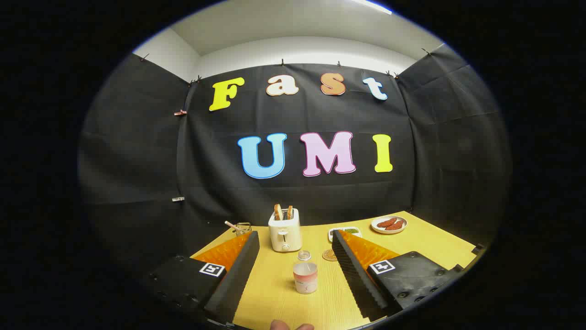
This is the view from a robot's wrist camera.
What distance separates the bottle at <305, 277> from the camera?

10.9 inches

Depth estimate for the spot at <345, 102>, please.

38.4 inches

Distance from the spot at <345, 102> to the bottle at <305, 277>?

46.4 inches

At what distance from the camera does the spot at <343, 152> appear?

37.2 inches

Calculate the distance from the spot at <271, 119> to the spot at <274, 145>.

8.2 inches

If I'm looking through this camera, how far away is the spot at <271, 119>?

36.6 inches

